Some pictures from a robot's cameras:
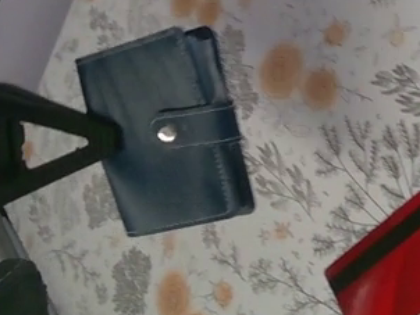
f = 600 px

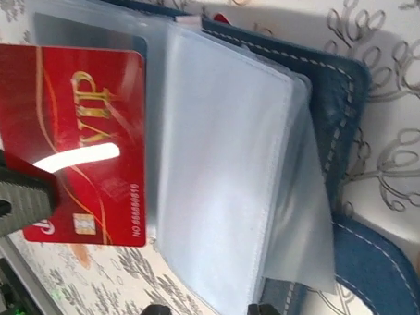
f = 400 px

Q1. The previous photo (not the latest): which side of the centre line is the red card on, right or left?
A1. Right.

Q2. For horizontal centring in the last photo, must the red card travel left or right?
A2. Right.

